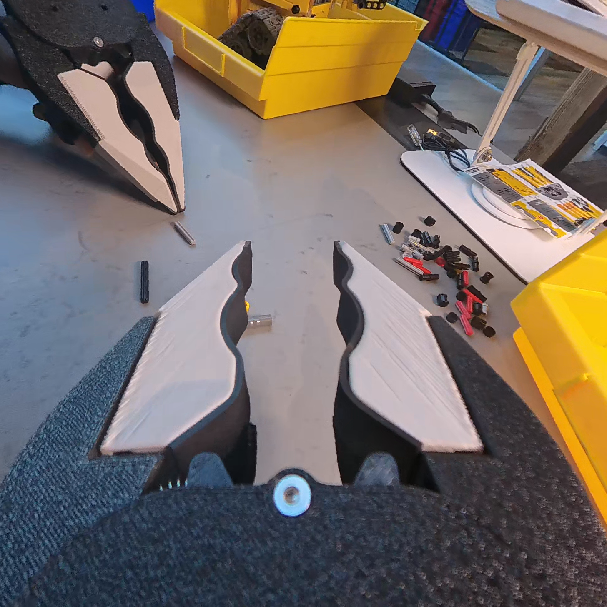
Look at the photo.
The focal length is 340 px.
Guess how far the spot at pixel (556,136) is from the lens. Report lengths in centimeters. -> Approximately 201.2 centimeters.
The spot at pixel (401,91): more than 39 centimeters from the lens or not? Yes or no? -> yes
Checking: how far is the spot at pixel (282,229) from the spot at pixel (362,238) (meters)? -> About 0.070 meters apart.
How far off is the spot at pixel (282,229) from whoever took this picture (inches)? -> It's 10.5 inches away.
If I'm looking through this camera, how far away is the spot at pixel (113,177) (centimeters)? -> The spot at pixel (113,177) sits about 25.5 centimeters away.
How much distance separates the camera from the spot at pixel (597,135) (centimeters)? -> Roughly 305.4 centimeters.
